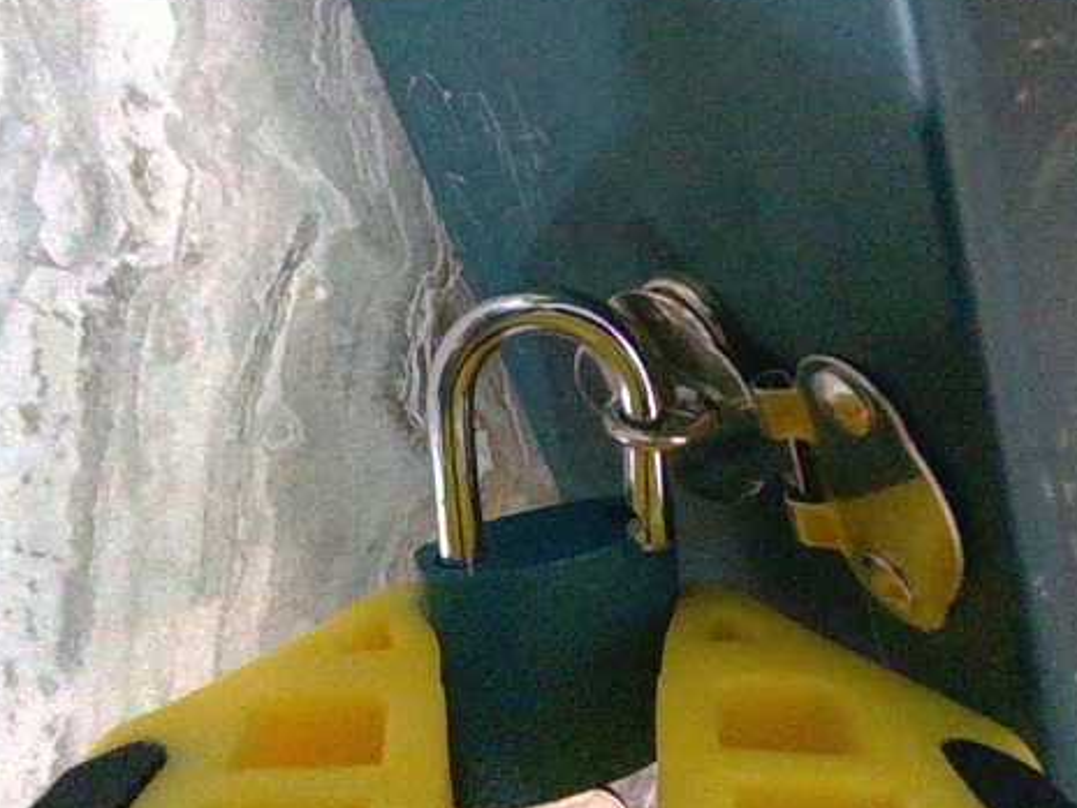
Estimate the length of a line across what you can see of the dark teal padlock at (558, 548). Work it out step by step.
Actual span ≈ 2.3 cm
Opposite edges: (417, 562), (671, 537)
Span in pixels = √((671 - 417)² + (562 - 537)²) = 255 px
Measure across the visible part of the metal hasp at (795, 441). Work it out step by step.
Actual span ≈ 2.9 cm
Opposite edges: (636, 342), (962, 546)
Span in pixels = √((962 - 636)² + (546 - 342)²) = 385 px
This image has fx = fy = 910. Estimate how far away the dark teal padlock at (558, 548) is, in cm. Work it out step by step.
Depth = focal length × actual span / span in pixels = 910 × 2.3 / 255 = 8.2 cm
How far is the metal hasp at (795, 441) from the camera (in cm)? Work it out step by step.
Depth = focal length × actual span / span in pixels = 910 × 2.9 / 385 = 6.9 cm
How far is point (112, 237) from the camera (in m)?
0.093
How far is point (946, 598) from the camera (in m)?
0.064
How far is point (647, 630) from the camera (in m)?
0.081
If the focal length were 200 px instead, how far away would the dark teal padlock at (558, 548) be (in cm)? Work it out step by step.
Depth = focal length × actual span / span in pixels = 200 × 2.3 / 255 = 1.8 cm
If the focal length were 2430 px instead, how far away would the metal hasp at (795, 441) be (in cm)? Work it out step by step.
Depth = focal length × actual span / span in pixels = 2430 × 2.9 / 385 = 18.3 cm
